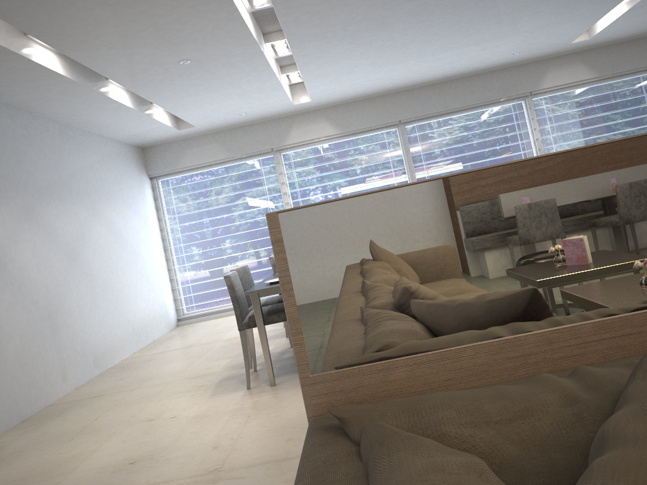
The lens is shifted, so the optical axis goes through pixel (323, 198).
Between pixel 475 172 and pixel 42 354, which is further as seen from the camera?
pixel 42 354

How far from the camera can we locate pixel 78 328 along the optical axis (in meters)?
5.13

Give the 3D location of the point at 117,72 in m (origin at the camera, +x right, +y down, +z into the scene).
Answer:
(-1.66, -1.02, 4.51)

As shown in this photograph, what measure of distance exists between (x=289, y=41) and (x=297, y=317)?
12.7 ft

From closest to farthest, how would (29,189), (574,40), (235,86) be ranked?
(29,189) → (235,86) → (574,40)

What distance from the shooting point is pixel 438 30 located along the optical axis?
5190mm

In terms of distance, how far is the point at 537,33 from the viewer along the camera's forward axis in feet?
19.8

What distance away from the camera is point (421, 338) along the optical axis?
1060mm

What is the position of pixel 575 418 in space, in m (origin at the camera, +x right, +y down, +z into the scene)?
(0.34, 0.30, 0.76)

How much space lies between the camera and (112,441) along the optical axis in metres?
3.17

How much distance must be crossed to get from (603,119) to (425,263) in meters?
7.48

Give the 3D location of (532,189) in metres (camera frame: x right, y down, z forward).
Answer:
(0.39, -0.02, 1.06)

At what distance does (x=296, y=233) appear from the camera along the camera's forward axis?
1081mm

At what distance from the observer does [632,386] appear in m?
0.69

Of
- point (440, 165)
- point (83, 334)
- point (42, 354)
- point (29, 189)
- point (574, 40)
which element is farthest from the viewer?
point (440, 165)

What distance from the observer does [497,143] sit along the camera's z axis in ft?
24.9

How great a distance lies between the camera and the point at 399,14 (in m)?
4.55

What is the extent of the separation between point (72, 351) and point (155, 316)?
6.59 ft

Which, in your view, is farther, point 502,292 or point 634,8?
point 634,8

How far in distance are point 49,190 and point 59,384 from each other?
1728 mm

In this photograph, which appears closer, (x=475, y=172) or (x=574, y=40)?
(x=475, y=172)

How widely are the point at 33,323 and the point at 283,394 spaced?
2359mm

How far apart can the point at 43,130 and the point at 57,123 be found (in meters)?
0.30
